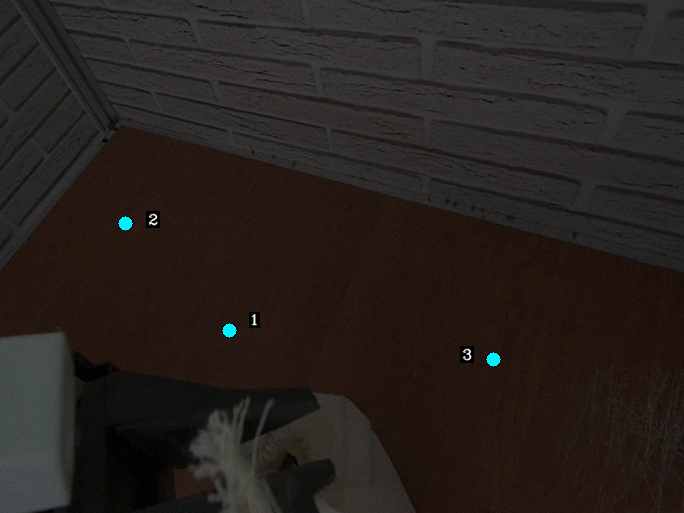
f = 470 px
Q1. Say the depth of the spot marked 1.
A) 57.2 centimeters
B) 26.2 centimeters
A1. A

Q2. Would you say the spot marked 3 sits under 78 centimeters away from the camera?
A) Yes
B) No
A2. A

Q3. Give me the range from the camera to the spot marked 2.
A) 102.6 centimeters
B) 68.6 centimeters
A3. B

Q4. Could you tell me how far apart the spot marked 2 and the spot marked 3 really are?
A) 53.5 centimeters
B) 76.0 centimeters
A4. A

